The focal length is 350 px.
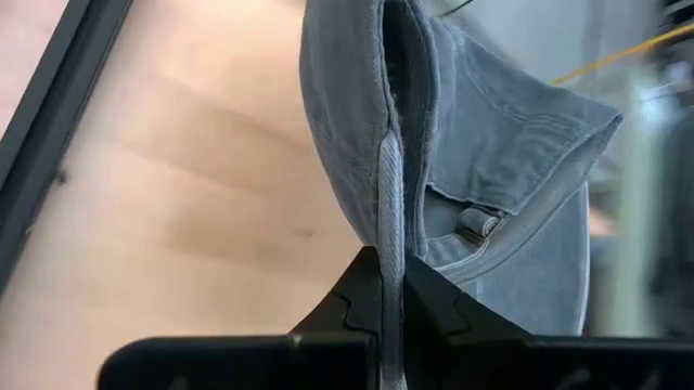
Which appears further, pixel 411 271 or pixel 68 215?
pixel 68 215

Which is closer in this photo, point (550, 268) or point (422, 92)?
point (422, 92)

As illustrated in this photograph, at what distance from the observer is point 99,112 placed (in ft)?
0.616

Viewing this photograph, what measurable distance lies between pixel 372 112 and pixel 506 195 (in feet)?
0.362

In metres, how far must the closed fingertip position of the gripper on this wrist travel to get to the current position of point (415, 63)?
0.063

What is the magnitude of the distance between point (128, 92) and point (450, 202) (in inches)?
7.33

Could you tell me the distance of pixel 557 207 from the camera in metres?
0.177

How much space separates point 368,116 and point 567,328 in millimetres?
160

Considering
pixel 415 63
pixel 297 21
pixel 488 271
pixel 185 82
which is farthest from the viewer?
pixel 297 21

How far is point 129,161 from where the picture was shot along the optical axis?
0.195 metres

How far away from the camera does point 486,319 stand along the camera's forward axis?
0.063 metres

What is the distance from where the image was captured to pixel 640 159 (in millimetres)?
256

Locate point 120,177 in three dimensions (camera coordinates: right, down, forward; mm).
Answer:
(-126, -12, 192)

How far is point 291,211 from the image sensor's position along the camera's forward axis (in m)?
0.251

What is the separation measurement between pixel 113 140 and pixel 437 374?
204 mm

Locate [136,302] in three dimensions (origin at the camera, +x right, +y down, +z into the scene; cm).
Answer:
(-11.9, 5.8, 19.4)

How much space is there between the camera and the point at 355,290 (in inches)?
2.95

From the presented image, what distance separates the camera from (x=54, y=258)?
0.175 metres

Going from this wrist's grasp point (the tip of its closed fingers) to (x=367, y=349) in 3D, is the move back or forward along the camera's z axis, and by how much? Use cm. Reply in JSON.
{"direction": "back", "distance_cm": 7.4}

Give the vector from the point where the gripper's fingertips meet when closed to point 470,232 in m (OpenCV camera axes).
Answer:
(0.046, -0.003, 0.054)

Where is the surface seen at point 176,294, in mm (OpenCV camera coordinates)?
(-103, 57, 207)

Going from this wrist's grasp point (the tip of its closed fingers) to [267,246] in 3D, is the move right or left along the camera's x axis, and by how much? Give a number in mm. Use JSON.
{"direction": "left", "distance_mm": 66}

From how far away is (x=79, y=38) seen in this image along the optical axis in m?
0.173

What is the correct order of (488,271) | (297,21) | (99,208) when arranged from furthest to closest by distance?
(297,21)
(99,208)
(488,271)

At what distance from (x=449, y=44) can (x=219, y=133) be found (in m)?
0.146

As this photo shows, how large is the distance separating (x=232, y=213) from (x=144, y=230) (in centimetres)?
5.0
